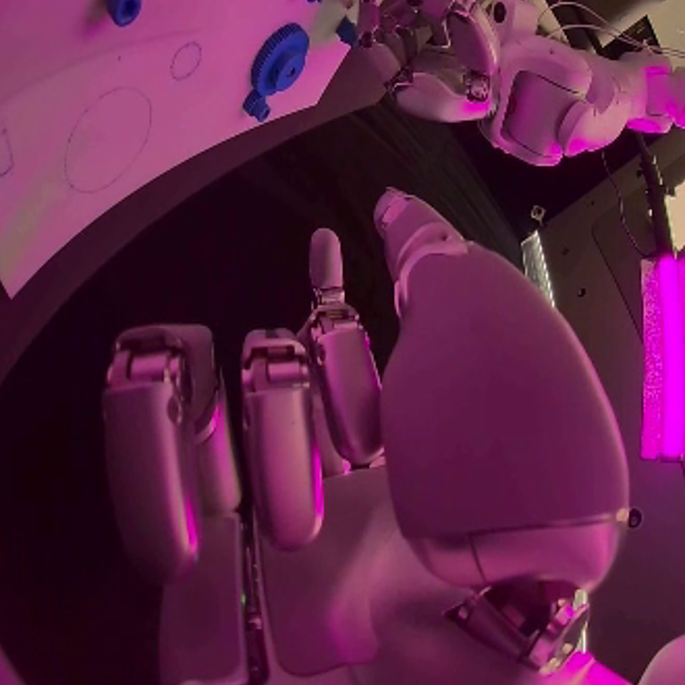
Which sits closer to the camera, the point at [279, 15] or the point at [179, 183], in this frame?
The point at [279, 15], by the look of it.
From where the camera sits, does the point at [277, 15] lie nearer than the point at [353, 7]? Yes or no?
Yes.
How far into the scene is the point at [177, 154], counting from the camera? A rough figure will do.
I'd say 20 cm.
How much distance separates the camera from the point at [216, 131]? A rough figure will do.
It's roughly 22 cm from the lens.
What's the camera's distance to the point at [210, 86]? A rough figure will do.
17 cm from the camera.
